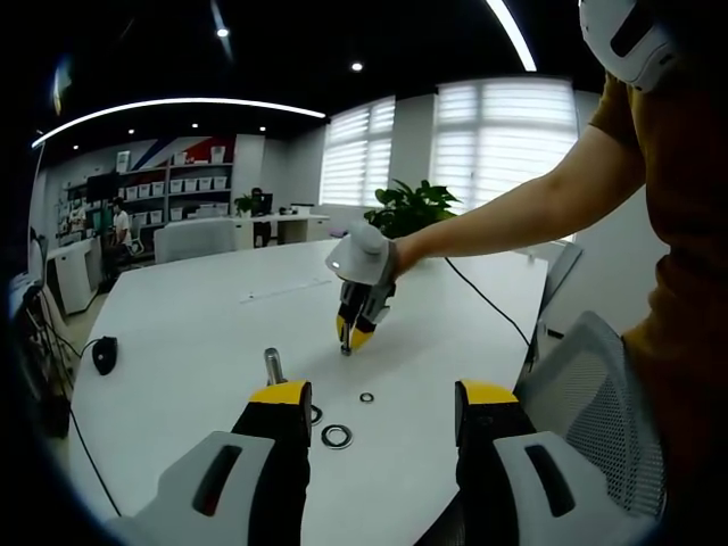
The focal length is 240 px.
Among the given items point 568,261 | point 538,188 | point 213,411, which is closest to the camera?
point 213,411

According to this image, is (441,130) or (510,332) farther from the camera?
(441,130)

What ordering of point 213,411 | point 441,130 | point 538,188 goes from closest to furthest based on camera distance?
point 213,411 → point 538,188 → point 441,130

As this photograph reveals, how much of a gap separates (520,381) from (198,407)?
0.493m

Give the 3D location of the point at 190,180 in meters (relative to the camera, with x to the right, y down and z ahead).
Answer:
(-3.420, -1.828, 3.213)

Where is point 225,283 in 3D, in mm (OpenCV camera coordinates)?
(-449, 15, 626)

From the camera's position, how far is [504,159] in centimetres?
198.3

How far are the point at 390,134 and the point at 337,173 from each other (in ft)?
4.119

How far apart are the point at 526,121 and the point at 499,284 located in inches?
82.96

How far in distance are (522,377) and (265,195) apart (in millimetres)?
3807

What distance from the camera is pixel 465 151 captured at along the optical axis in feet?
7.428

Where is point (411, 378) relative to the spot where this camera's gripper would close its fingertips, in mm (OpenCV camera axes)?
(51, 92, 225)

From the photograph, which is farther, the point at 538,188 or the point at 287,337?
the point at 287,337

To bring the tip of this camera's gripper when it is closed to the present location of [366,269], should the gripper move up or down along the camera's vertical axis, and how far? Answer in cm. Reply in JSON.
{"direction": "up", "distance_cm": 7.1}

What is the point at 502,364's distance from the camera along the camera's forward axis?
37.4 cm

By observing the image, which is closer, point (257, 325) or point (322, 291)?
point (257, 325)

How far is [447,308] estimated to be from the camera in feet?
1.978

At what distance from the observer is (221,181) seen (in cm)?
374.2

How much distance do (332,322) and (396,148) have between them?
9.825ft

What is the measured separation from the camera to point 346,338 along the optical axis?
0.386m

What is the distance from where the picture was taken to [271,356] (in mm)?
261

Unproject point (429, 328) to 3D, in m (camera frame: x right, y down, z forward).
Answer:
(0.116, 0.105, 0.498)

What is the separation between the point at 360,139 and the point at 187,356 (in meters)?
3.878

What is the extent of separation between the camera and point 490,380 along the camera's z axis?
33.4 centimetres

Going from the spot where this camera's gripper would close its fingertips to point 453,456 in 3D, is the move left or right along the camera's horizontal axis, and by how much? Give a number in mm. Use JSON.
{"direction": "right", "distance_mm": 83}

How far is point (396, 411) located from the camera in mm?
275

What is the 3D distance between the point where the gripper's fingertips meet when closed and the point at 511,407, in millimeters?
65
